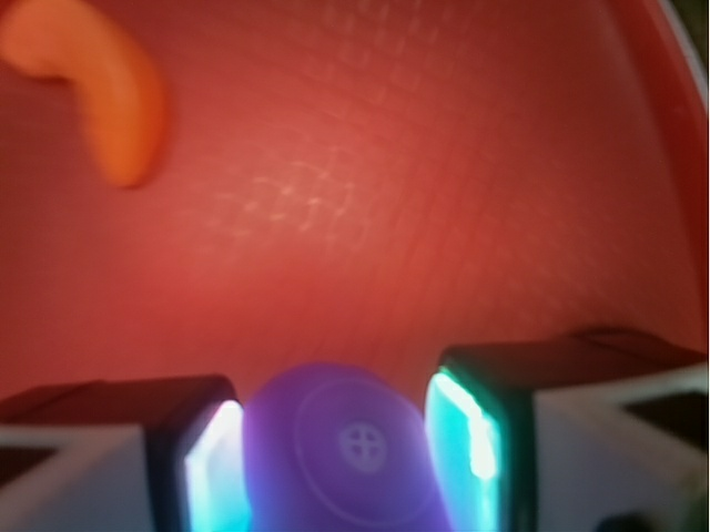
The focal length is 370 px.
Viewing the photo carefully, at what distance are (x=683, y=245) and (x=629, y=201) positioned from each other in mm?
33

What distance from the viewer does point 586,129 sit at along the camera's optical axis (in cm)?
11.7

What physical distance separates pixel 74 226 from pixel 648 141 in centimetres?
19.1

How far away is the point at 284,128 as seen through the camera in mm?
105

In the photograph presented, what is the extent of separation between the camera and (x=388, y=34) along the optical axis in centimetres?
10.7

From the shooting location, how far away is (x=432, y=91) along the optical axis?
11.0 cm

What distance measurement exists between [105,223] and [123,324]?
0.029 metres

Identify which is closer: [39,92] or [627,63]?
[39,92]

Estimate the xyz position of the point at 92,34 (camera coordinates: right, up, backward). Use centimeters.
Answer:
(-6.6, 6.4, -9.1)

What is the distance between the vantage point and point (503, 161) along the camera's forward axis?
114 millimetres

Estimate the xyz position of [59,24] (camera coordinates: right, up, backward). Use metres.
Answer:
(-0.076, 0.068, -0.089)

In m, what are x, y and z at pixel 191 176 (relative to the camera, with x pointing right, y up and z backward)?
(-0.041, 0.027, -0.103)

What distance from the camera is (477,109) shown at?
11.2 cm

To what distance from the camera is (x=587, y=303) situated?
0.122 metres

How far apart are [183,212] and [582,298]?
0.132 meters

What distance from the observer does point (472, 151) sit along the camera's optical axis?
0.370ft

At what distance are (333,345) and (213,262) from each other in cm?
4.3

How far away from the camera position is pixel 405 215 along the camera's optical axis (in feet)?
0.365
